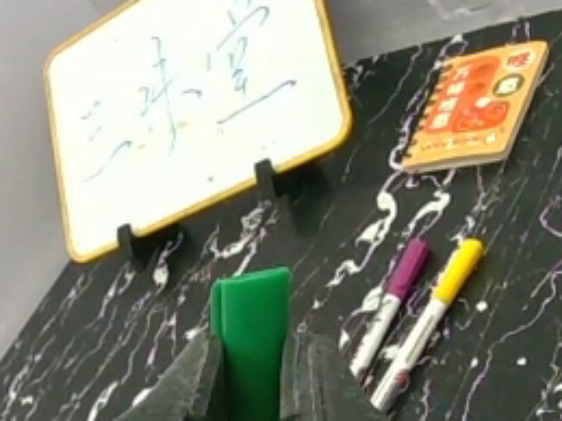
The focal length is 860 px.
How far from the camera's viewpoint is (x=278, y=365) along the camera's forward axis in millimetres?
141

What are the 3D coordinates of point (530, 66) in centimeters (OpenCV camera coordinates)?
(16.3, -9.4, 55.8)

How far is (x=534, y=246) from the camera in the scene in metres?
0.454

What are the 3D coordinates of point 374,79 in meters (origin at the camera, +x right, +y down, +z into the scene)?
(0.076, -0.106, 0.701)

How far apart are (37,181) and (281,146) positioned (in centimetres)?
32.6

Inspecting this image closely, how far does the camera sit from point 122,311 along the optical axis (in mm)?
700

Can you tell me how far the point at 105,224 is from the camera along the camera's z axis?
737 mm

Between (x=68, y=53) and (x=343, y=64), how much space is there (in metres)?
0.257

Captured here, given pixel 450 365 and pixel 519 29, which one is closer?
pixel 450 365

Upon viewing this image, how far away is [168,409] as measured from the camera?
0.336ft

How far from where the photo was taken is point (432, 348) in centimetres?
45.2

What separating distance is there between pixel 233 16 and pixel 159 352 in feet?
0.892

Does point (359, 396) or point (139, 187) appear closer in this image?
point (359, 396)

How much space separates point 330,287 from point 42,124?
440 millimetres

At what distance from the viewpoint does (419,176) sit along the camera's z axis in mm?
566

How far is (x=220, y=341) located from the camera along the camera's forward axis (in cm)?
13.4

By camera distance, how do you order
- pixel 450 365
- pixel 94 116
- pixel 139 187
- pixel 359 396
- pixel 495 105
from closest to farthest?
pixel 359 396 → pixel 450 365 → pixel 495 105 → pixel 139 187 → pixel 94 116

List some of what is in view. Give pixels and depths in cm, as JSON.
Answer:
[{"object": "green cap", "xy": [250, 350], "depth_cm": 14.0}, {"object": "purple pen", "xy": [393, 281], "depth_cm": 49.2}, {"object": "yellow pen", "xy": [445, 285], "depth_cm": 46.4}, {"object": "whiteboard", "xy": [189, 103], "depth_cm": 70.3}]
